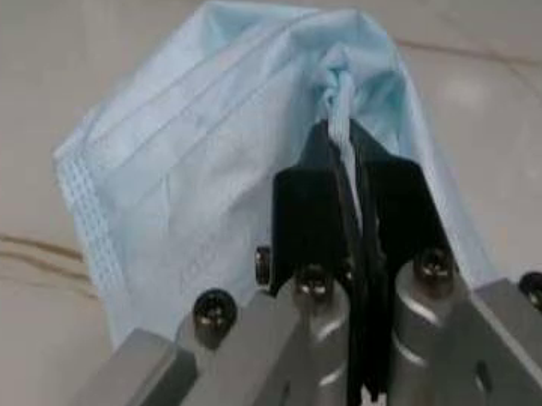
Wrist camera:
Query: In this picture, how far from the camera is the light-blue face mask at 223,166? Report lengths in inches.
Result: 6.1 in
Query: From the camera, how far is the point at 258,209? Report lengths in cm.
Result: 15.0 cm
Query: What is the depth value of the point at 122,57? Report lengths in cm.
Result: 45.6 cm
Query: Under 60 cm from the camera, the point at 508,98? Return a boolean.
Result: true
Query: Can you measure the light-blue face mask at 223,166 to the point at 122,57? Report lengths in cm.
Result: 33.7 cm
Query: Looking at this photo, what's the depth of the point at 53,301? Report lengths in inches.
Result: 10.7 in
